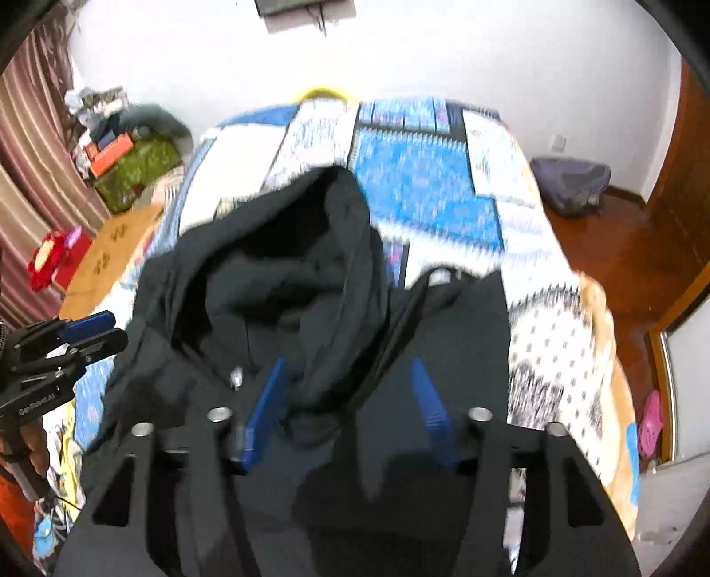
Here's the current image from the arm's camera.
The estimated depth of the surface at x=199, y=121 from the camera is 1.20 m.
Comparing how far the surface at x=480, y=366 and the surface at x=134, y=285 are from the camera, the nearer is the surface at x=480, y=366.
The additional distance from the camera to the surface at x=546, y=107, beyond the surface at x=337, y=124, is 0.33 m.
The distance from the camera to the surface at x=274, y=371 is 0.09 m.
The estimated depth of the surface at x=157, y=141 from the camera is 1.15 m.
